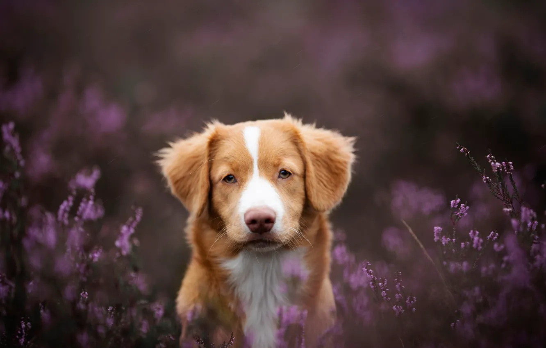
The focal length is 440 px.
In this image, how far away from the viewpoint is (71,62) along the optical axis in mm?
5484

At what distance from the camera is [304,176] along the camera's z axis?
10.2 ft

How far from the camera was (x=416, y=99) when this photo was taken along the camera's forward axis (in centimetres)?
598

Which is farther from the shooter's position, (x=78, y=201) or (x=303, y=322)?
(x=78, y=201)

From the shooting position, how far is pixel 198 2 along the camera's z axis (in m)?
7.34

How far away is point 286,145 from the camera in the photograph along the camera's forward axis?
3080 mm

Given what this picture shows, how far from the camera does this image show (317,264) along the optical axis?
3.12 m

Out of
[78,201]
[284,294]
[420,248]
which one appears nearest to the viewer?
[284,294]

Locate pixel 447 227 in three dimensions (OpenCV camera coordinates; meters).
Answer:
(1.56, 0.48, 3.96)

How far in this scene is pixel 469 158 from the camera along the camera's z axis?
2.43m

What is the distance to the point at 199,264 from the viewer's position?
3.15 m

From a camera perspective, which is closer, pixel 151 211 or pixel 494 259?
pixel 494 259

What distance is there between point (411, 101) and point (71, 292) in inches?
192

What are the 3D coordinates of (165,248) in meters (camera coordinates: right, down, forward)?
(-1.20, 0.83, 4.94)

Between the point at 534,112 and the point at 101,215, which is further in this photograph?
the point at 534,112

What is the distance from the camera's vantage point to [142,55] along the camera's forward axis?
6.49 meters

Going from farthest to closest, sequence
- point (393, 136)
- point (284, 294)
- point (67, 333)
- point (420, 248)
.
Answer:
point (393, 136)
point (420, 248)
point (284, 294)
point (67, 333)

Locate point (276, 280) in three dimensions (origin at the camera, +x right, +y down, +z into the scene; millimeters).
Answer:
(22, 750, 3119)

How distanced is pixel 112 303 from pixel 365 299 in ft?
5.30

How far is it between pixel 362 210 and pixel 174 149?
2.94 metres

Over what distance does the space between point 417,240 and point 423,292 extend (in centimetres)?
66

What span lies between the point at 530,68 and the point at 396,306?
457cm

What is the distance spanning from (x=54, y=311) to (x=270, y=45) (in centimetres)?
527
